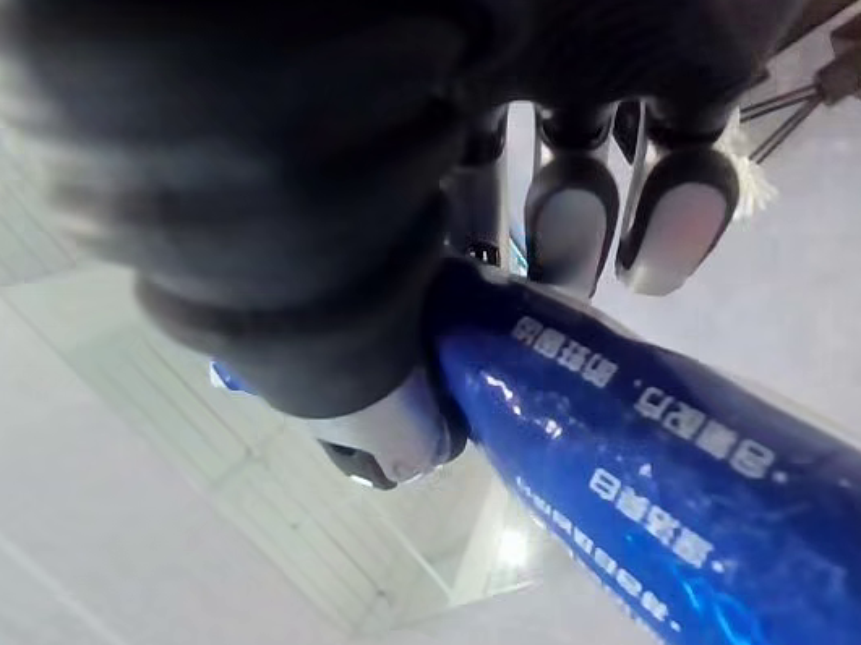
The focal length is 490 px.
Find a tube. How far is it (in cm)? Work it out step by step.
Pixel: (685, 490)
Edges: (660, 637), (778, 409)
Size in pixels = √((778 - 660)² + (637 - 409)²) = 257 px
Physical size ≈ 3.6 cm
Distance from the camera = focal length · physical size / size in pixels = 490 · 3.6 / 257 = 6.9 cm
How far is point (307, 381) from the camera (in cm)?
7.1
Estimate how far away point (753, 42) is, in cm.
6.3
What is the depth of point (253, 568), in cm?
79.8
